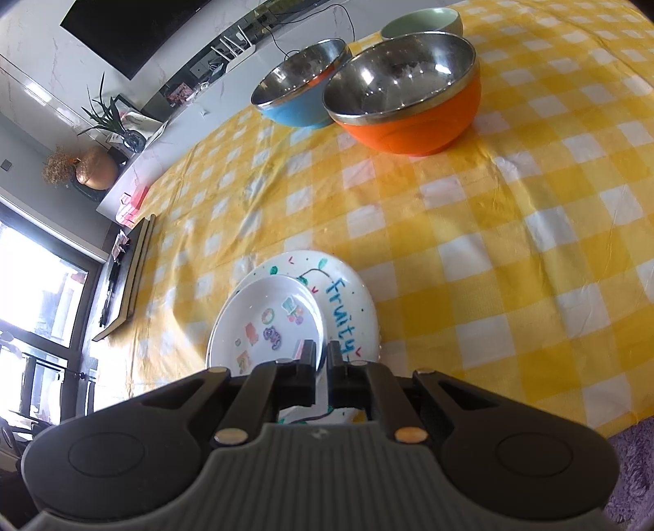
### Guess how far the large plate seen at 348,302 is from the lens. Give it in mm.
187 mm

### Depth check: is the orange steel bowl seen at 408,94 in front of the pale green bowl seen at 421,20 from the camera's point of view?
Yes

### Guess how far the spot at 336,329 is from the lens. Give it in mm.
179 mm

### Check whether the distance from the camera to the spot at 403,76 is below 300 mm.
Yes

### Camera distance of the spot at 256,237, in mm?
302 mm

